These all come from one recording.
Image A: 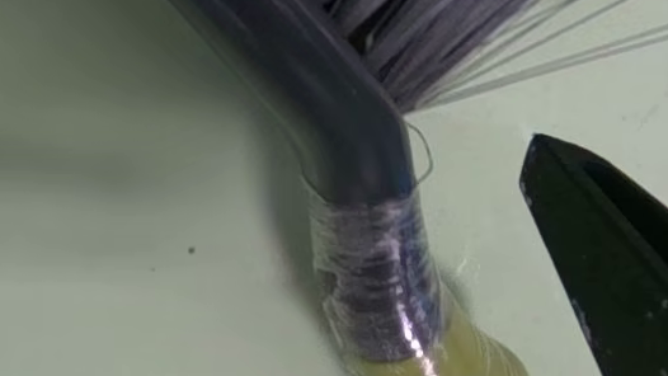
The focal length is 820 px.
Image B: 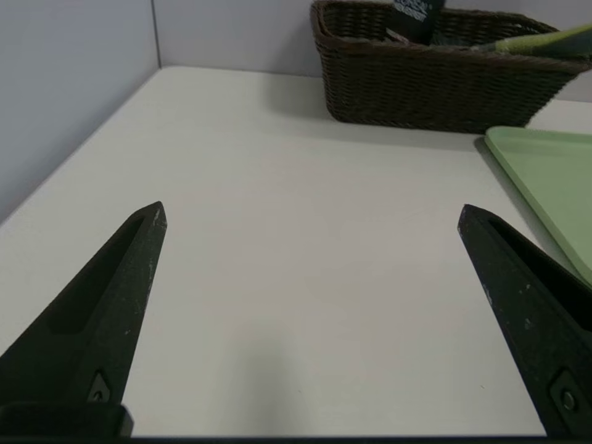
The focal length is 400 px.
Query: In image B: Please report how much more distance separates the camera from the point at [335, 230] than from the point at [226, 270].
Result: 4.6 centimetres
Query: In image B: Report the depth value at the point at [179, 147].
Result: 40.0 centimetres
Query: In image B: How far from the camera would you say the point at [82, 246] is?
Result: 27.4 centimetres
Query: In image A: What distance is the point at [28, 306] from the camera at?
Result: 15.5 centimetres
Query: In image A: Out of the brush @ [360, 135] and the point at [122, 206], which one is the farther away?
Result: the point at [122, 206]
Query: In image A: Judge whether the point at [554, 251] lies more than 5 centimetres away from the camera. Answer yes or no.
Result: yes
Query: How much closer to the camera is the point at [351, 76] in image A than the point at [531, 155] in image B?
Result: 32.3 centimetres
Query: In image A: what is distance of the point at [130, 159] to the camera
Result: 15.1 centimetres
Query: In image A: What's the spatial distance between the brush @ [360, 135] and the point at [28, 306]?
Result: 7.8 centimetres
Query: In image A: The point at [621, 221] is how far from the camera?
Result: 10.4 centimetres
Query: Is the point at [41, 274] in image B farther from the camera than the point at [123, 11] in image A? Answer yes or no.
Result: yes
